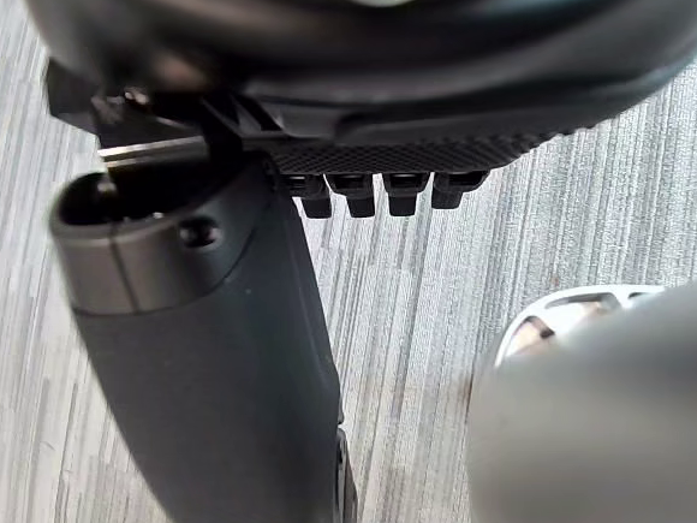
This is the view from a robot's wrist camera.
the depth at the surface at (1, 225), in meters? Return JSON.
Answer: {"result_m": 1.115}
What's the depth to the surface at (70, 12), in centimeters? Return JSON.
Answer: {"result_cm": 4.1}
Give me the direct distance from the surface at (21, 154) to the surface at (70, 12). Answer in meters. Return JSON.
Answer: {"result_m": 1.462}
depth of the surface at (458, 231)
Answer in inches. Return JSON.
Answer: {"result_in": 22.6}
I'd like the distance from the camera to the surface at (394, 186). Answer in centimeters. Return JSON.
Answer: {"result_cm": 11.5}
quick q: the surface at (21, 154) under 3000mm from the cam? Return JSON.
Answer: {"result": true}
